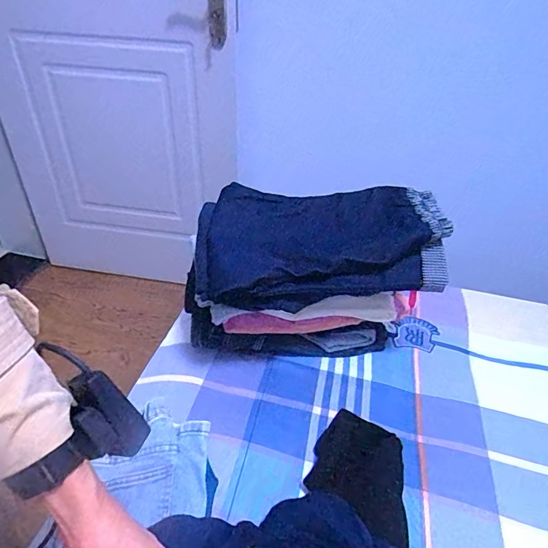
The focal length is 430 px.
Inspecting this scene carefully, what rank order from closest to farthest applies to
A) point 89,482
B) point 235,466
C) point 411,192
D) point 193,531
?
point 89,482
point 193,531
point 235,466
point 411,192

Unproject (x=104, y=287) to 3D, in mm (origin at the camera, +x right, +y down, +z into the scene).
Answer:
(-665, 54, 1687)

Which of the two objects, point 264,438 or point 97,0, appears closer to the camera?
point 264,438

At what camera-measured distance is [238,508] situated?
1.817 feet

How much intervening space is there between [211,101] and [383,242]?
2.857 ft

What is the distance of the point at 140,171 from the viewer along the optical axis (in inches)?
59.19

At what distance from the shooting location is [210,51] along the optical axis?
116.4 cm

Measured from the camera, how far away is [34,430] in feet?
0.92

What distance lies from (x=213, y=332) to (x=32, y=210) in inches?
48.77

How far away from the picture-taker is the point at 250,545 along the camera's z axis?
47.4 cm

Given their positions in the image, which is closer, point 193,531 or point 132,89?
point 193,531

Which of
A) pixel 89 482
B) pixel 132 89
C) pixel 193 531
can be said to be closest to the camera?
pixel 89 482

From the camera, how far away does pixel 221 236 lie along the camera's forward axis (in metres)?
0.62

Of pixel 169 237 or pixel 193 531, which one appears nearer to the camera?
pixel 193 531

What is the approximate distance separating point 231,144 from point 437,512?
1.15 meters

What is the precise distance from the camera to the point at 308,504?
50.9 centimetres

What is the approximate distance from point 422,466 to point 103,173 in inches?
54.18

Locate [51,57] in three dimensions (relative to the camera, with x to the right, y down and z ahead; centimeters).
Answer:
(-67.2, -65.2, 129.3)

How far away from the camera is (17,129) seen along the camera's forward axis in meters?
1.46

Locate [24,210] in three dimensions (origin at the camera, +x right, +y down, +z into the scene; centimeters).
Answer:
(-95.6, -24.4, 164.3)

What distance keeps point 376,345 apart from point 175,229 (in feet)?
3.30

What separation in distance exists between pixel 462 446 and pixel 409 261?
282 mm

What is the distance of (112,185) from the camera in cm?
154.6
